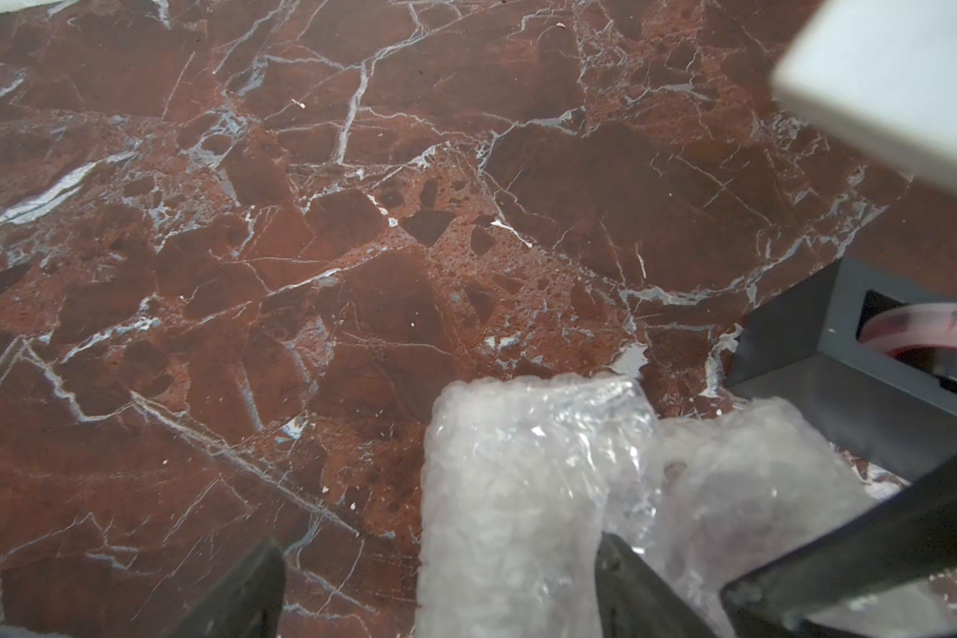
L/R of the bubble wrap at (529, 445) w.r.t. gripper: right
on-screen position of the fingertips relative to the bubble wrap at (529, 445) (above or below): below
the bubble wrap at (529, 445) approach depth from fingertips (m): 0.017
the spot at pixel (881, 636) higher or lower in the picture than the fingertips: lower
